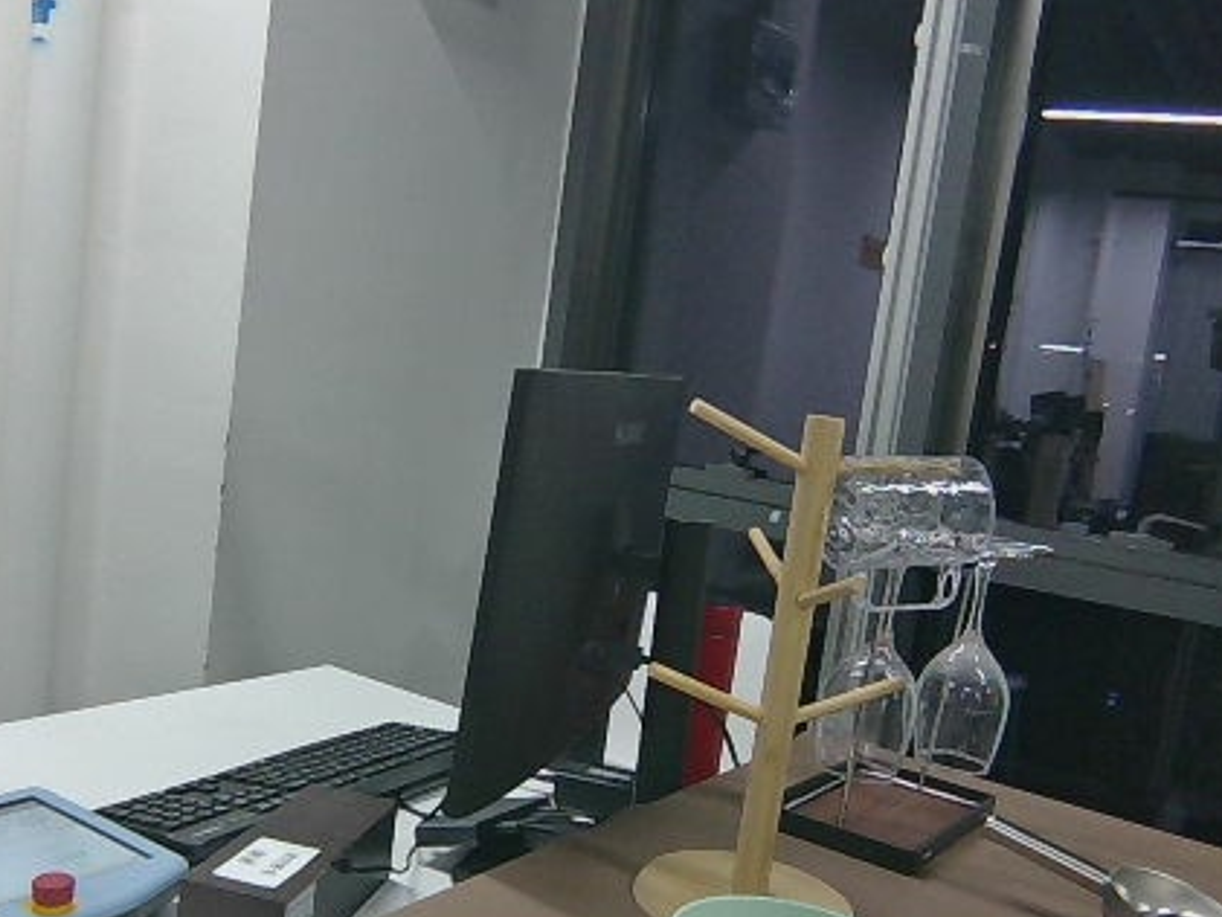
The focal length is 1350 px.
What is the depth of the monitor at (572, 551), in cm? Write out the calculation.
Actual size: about 32.2 cm
Opposite edges: (535, 774), (602, 373)
Apparent size = sqrt((602 - 535)^2 + (774 - 373)^2) = 407 px
Distance = focal length * actual size / apparent size = 1350 * 32.2 / 407 = 106.8 cm
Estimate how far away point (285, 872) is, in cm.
97.2
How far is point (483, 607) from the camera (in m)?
0.932
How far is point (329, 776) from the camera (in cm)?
129.8
